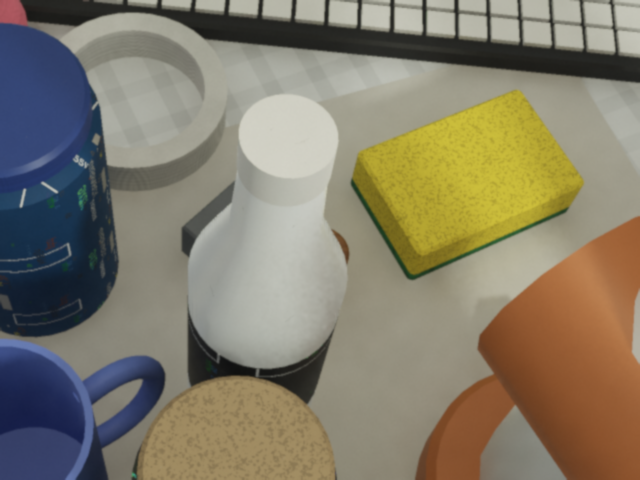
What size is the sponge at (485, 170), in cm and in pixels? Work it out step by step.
Physical size ~ 10.7 cm
Endpoints: (373, 221), (555, 140)
Size in the image = sqrt((555 - 373)**2 + (221 - 140)**2) = 199 px
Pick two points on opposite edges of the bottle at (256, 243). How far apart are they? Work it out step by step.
Physical size ~ 5.4 cm
Endpoints: (199, 235), (344, 257)
Size in the image = sqrt((344 - 199)**2 + (257 - 235)**2) = 147 px
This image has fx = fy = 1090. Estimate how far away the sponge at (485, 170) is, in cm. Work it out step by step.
Distance = focal length * physical size / size in the image = 1090 * 10.7 / 199 = 58.6 cm
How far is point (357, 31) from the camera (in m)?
0.625
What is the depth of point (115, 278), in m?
0.542
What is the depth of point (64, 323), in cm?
52.1
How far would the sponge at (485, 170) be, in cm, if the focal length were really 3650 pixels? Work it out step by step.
Distance = focal length * physical size / size in the image = 3650 * 10.7 / 199 = 196.3 cm
